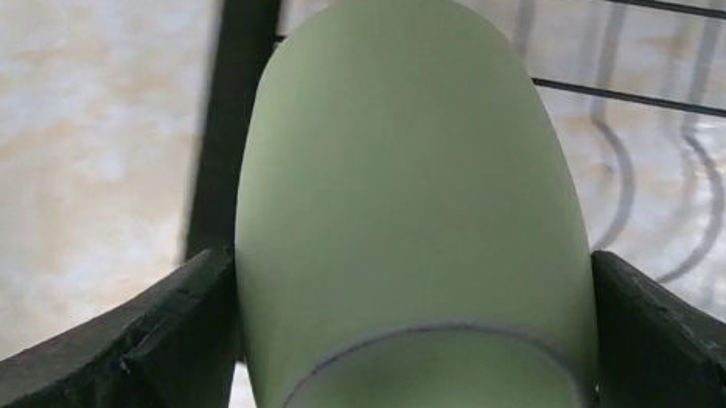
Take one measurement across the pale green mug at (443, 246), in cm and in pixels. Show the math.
Real size ≈ 6.5 cm
Opposite edges: (236, 267), (584, 233)
Apparent size = sqrt((584 - 236)^2 + (267 - 233)^2) = 350 px
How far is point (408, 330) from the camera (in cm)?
10.1
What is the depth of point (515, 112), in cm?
13.5
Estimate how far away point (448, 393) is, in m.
0.112
